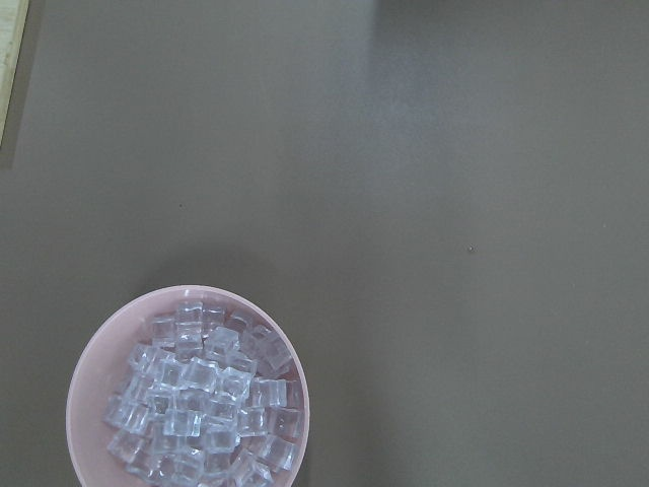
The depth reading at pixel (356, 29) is 50.7 cm.
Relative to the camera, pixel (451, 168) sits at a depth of 47.0 cm.
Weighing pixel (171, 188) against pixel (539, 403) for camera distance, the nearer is pixel (539, 403).
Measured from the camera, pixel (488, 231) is 45.6 cm away.
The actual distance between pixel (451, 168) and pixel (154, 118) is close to 32.5 cm.
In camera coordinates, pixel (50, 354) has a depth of 48.9 cm.
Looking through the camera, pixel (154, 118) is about 51.9 cm away.
